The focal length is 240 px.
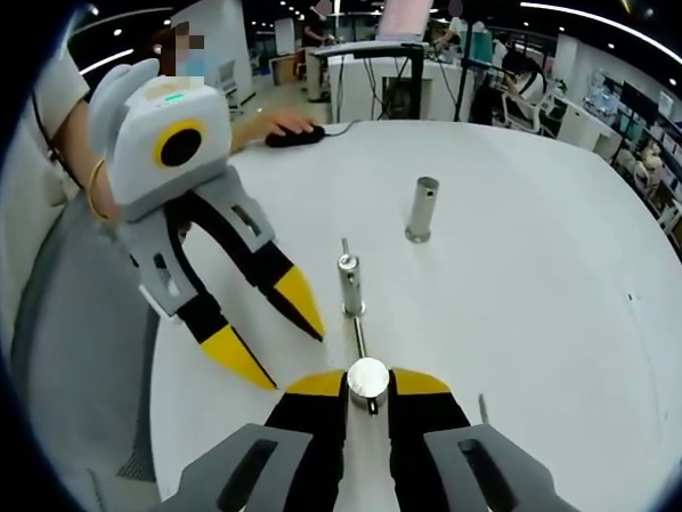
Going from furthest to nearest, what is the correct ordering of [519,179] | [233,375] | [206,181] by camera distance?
[519,179] → [233,375] → [206,181]

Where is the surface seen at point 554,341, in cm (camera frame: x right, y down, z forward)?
(19.1, 7.7, 14.3)

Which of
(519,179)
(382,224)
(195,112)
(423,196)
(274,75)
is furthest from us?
(274,75)

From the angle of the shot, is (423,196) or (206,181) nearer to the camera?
(206,181)

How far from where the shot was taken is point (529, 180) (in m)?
0.294

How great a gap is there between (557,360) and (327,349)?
203 mm

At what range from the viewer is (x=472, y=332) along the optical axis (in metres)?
0.165

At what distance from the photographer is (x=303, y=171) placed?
32.8 centimetres

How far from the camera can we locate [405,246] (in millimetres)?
226

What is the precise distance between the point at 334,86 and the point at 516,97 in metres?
1.481

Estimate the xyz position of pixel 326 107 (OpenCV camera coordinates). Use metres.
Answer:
(-0.221, -1.922, 2.709)

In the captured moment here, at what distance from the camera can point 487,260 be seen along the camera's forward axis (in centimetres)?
20.7

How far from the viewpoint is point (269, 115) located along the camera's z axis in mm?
354

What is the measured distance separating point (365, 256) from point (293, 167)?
7.87 inches

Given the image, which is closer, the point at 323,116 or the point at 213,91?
the point at 213,91

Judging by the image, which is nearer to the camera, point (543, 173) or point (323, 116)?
point (543, 173)

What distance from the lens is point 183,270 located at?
0.110 metres

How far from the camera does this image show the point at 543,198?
265 mm

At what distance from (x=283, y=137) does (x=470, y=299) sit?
37.6cm

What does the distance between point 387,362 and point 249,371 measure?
98mm

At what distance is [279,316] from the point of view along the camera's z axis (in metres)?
0.192

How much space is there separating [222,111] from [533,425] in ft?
0.944

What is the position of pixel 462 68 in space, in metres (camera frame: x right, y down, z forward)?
(0.820, -1.353, 1.165)
